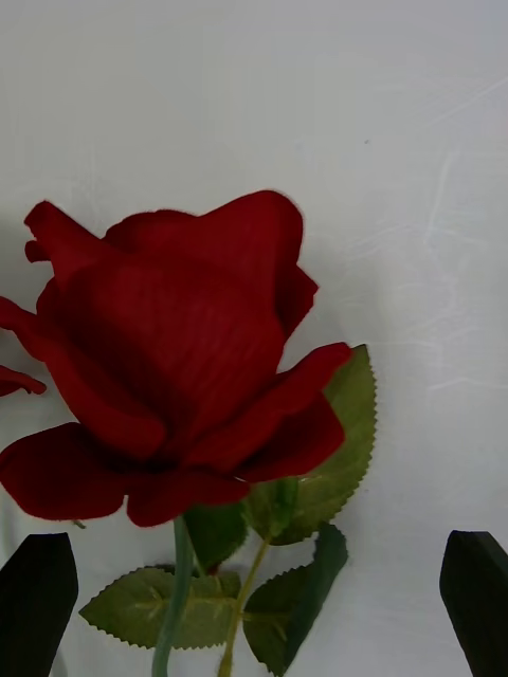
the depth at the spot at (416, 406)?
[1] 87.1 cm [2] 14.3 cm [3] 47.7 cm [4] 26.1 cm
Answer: [2]
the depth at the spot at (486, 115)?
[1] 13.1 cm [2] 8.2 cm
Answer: [1]
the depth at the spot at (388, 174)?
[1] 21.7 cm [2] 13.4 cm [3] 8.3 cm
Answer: [2]
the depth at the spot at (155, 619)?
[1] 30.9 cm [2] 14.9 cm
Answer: [2]
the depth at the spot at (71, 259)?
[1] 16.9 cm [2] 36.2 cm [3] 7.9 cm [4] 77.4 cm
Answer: [3]
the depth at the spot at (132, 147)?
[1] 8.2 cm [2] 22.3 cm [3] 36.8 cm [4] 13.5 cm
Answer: [4]
